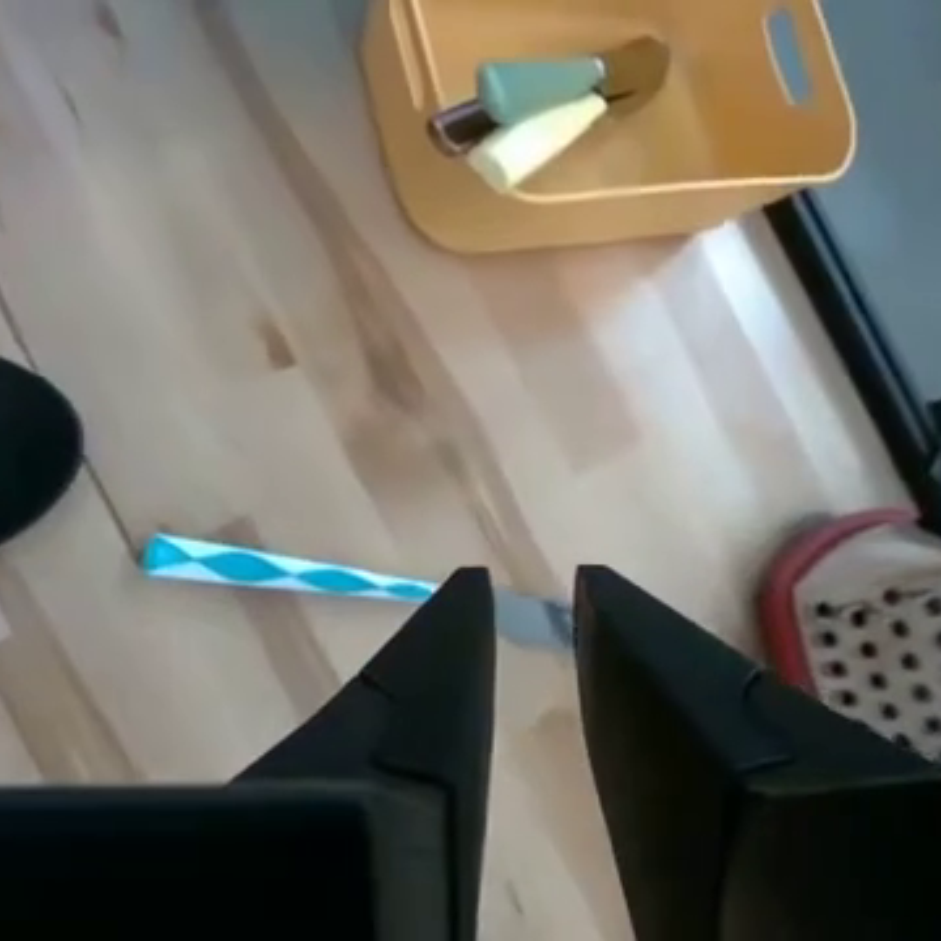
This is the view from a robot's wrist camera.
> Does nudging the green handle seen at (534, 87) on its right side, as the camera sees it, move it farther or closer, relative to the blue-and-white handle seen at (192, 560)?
Closer.
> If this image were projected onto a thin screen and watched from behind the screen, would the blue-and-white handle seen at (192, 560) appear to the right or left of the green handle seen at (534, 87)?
Right.
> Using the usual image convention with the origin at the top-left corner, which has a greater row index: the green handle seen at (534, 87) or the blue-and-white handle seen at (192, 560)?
The blue-and-white handle.
